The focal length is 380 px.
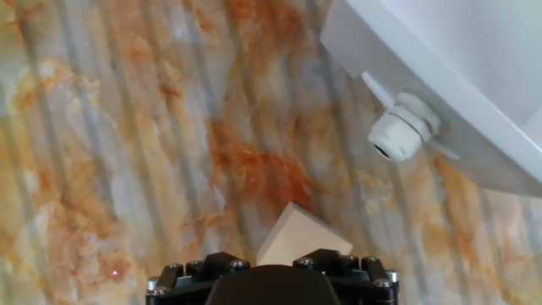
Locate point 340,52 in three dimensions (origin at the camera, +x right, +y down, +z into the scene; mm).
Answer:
(45, -71, 258)

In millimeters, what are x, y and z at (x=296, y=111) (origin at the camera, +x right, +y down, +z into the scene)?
(22, -46, 381)

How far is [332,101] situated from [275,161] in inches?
3.24

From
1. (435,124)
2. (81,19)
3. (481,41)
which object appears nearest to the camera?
(435,124)

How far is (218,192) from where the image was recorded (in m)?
0.381

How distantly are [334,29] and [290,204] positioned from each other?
0.603 feet

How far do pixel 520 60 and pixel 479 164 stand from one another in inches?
3.92

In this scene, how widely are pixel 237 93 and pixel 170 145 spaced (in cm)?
8.4

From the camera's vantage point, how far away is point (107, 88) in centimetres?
37.9

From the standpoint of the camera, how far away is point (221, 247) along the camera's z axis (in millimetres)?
381

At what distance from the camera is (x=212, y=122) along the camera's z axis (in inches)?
14.95

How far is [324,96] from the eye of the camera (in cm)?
38.1

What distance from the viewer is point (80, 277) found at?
38.1cm

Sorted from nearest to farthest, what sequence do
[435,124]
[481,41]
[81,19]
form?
1. [435,124]
2. [481,41]
3. [81,19]

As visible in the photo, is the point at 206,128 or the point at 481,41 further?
the point at 206,128

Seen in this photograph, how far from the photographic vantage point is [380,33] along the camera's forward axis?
19.4 cm

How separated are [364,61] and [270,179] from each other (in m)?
0.176

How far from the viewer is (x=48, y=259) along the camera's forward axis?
381 millimetres

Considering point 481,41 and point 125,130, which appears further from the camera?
point 125,130

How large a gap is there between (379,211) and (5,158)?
37.5 cm

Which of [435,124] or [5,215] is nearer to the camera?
[435,124]

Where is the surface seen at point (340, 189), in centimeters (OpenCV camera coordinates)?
(6.6, 3.1, 38.2)

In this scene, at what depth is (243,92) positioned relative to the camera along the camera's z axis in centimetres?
38.0
